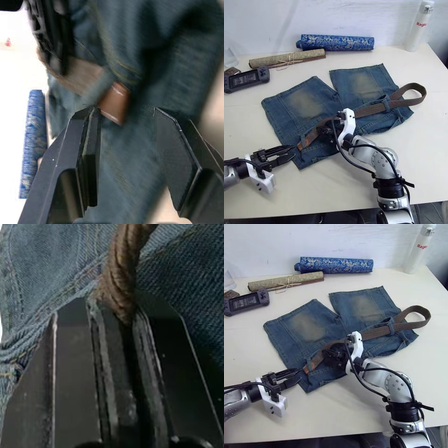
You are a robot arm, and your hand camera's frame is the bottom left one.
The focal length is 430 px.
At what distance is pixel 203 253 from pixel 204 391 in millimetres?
41

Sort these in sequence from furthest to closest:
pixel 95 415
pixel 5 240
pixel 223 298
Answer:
1. pixel 5 240
2. pixel 223 298
3. pixel 95 415

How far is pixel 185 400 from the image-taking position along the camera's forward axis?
6.4cm

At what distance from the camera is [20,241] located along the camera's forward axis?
205mm

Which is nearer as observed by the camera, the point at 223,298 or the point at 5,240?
the point at 223,298

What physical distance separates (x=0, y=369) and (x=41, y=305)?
0.122 feet

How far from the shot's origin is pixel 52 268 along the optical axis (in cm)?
17.2

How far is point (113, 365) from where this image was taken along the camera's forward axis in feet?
0.23

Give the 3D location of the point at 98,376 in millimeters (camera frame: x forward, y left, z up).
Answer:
(67, 2, -6)

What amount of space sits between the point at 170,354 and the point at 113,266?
0.02 m

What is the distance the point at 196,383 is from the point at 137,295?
0.98 inches

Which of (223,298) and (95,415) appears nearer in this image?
(95,415)

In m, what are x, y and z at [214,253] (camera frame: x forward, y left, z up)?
(0.095, -0.023, 0.019)

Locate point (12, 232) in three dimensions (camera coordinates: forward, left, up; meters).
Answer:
(0.220, 0.053, 0.055)

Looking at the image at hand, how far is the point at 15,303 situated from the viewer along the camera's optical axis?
19.1cm

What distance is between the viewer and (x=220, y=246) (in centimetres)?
9.4

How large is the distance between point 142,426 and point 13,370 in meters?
0.11

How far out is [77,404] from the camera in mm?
62

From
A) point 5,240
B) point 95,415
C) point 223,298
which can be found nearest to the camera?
point 95,415

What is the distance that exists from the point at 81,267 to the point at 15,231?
8.2cm

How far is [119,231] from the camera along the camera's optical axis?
2.88 inches

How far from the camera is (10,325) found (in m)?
0.19
